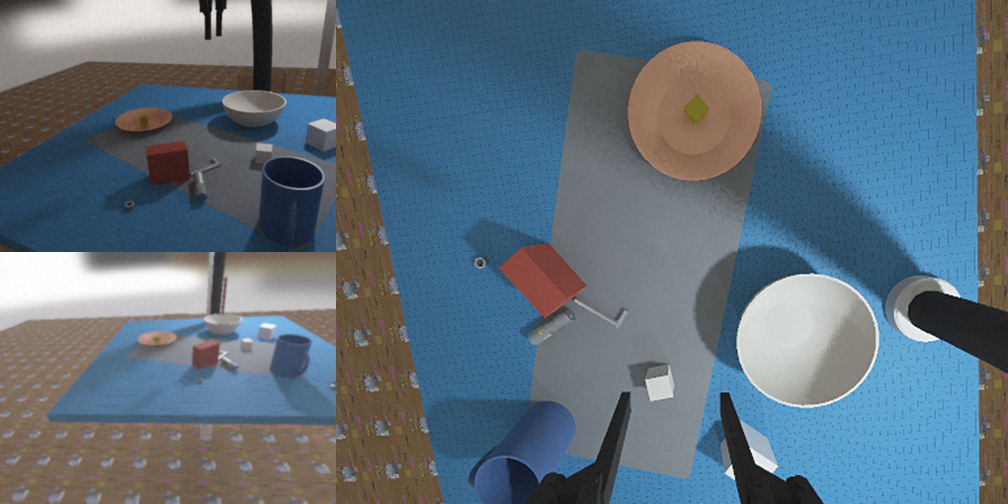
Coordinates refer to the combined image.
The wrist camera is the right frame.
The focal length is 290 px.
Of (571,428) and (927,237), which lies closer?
(927,237)

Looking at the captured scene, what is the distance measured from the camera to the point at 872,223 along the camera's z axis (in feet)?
1.32

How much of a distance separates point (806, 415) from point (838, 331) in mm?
144

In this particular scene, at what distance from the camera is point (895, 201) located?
0.40 m

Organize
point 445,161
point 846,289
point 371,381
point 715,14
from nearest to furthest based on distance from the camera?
point 846,289 < point 715,14 < point 445,161 < point 371,381

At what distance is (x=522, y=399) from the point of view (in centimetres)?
45.7

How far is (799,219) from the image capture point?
0.41 meters

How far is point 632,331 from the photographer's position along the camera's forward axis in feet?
1.43

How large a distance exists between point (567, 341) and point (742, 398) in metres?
0.28

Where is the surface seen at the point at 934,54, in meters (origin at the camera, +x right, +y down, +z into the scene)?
(0.342, -0.258, 0.377)

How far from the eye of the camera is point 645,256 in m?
0.42

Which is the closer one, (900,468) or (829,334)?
(829,334)

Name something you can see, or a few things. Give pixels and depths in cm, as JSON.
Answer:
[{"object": "bowl", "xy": [807, 341], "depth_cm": 42.1}, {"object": "block", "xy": [659, 382], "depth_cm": 40.8}, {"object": "cube", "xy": [696, 109], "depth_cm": 37.2}, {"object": "box", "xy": [543, 277], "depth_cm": 35.6}, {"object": "mug", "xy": [526, 445], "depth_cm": 36.8}, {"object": "plate", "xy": [675, 129], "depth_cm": 39.8}]

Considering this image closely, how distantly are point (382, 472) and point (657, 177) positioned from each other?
7.613 feet

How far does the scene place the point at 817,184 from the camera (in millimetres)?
401

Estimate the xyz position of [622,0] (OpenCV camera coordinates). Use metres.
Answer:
(-0.066, -0.337, 0.387)

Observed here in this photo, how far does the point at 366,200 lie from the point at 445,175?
4.974 feet

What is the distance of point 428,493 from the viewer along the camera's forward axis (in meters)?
1.56
